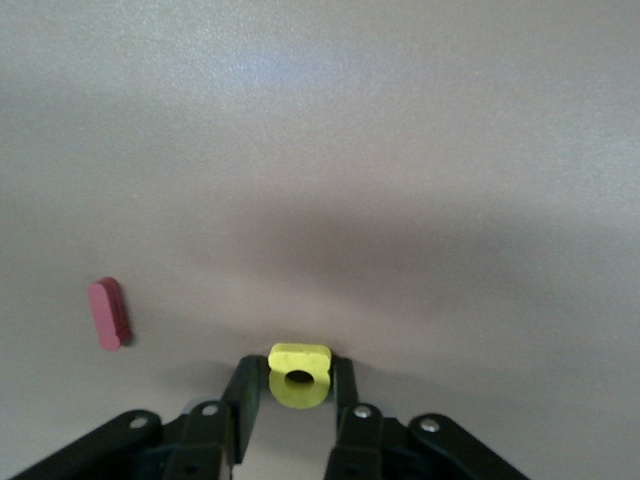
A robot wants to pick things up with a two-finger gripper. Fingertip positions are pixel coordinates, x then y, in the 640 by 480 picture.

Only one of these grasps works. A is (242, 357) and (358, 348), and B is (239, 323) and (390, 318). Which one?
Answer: A

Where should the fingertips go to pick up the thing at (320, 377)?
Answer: [[246, 372], [358, 374]]

